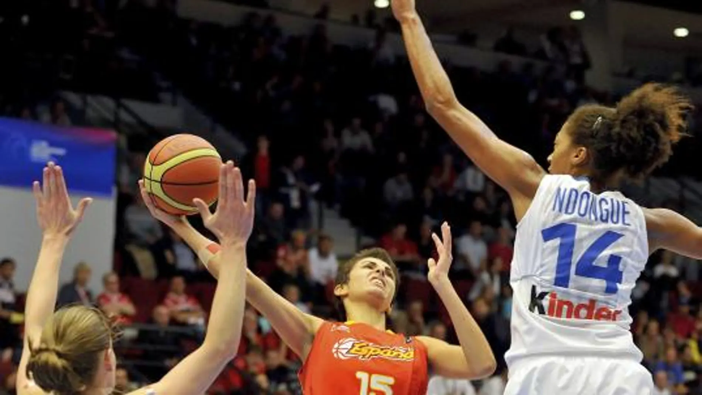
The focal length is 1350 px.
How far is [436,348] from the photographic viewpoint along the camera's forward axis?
17.6 ft

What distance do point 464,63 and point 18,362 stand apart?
13010 mm

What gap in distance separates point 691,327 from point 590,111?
13801 mm

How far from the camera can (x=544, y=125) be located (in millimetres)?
21812

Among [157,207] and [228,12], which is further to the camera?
[228,12]

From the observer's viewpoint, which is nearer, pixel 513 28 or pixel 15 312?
pixel 15 312

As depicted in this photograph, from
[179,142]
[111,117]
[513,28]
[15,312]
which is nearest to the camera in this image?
[179,142]

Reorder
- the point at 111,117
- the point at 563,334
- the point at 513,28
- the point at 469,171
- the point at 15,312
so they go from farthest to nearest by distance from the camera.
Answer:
the point at 513,28
the point at 469,171
the point at 111,117
the point at 15,312
the point at 563,334

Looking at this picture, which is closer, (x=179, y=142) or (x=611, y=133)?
(x=611, y=133)

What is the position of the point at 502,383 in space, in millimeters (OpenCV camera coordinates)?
(1572, 1935, 14047)

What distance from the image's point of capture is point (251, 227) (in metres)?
3.35

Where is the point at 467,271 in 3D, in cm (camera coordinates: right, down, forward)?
(143, 91, 1658)

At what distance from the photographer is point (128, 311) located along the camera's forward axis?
486 inches

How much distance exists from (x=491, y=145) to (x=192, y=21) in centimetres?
1532

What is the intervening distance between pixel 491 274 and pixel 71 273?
5.33 meters

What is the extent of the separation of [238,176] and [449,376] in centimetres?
232

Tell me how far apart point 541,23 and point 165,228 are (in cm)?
1329

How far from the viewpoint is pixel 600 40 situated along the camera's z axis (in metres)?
25.4

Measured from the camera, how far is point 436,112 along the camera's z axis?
14.2 ft

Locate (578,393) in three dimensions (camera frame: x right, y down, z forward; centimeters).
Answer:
(70, 60, 414)

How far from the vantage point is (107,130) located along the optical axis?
13.6 metres

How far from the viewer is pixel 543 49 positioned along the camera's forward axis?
2452 cm

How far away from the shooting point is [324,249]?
14.8 m
